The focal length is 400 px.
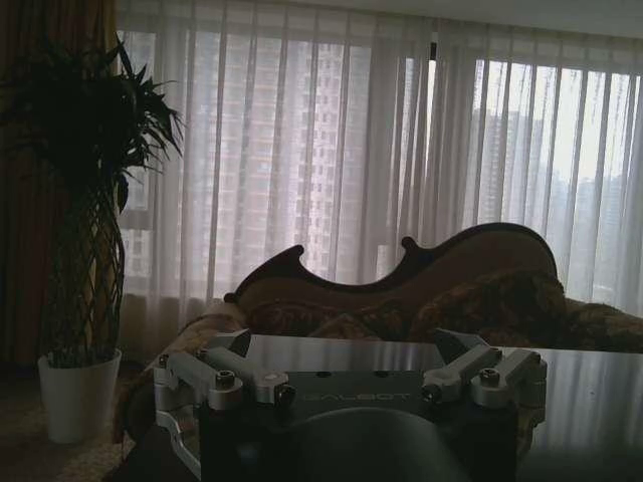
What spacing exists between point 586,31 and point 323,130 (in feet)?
5.572

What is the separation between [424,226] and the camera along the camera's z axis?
2596mm

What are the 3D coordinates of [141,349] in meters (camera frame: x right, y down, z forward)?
(-1.165, 0.666, 2.530)

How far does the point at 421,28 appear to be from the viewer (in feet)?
8.269

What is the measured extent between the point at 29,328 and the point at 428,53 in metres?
2.945

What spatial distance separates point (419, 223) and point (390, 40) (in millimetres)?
1179

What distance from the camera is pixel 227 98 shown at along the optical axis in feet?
8.030

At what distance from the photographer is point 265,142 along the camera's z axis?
247.8 cm

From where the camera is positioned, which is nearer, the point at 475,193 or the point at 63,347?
the point at 63,347

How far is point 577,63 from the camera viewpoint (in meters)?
2.620

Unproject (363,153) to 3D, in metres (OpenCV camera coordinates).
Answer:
(0.259, -0.596, 2.532)

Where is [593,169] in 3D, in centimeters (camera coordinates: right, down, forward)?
(183.5, -52.4, 266.0)

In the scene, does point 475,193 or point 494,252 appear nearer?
point 494,252

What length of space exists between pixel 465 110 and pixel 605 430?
8.150 feet

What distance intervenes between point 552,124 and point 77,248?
2891 mm

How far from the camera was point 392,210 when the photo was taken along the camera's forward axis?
8.435 ft

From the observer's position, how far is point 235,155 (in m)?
2.470

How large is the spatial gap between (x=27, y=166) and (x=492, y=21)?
2834 millimetres

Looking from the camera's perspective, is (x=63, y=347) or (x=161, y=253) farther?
(x=161, y=253)

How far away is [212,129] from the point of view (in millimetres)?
2453

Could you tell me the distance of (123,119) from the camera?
5.505 feet
